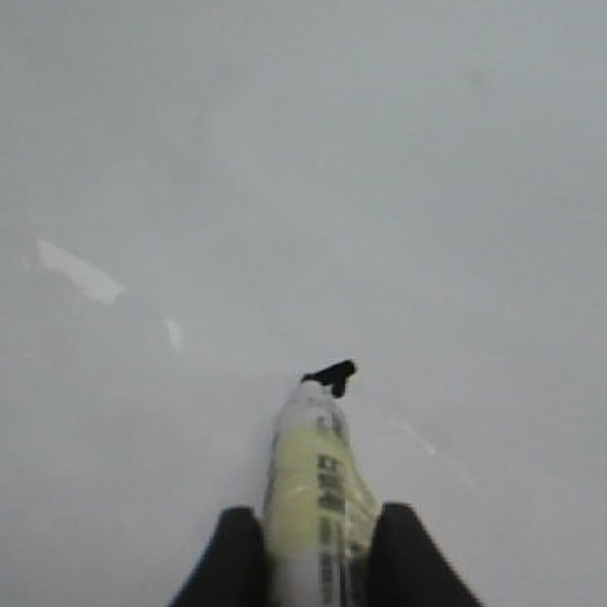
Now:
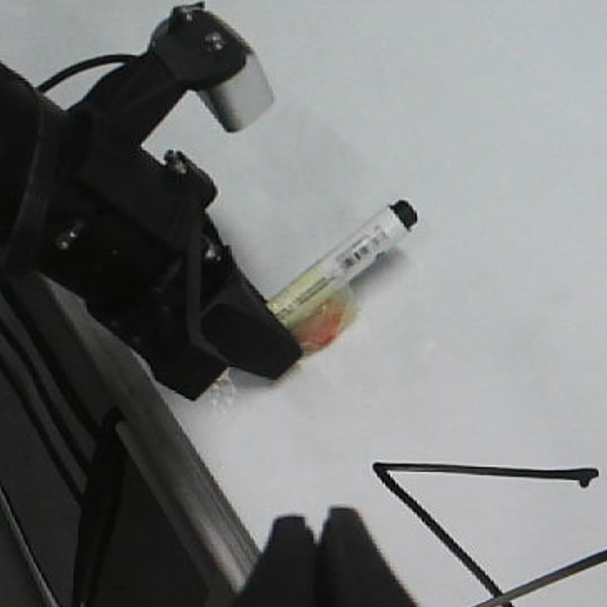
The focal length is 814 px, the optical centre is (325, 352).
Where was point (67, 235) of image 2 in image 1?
moved
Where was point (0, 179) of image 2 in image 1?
moved
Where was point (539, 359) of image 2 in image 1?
[221, 198]
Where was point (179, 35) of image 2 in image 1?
moved
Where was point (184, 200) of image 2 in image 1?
moved
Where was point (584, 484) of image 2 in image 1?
[340, 386]
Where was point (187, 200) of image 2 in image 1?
moved
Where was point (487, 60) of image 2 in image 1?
out of view
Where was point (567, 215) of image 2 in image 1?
out of view
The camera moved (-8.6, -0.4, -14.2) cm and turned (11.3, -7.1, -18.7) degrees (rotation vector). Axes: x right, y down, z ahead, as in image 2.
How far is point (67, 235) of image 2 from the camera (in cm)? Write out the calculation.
In image 1: it moved, so can't triangulate
Estimated depth: about 29.3 cm
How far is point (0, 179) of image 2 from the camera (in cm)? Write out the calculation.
In image 1: it moved, so can't triangulate
Estimated depth: about 27.7 cm
